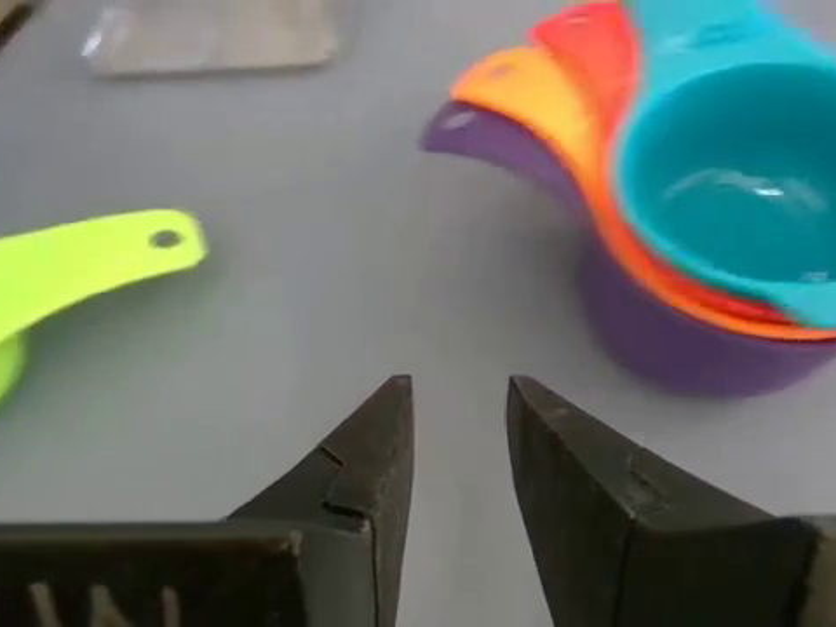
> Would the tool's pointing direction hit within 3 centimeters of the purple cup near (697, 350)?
no
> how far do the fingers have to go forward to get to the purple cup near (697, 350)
0.036 meters from the fingertips.
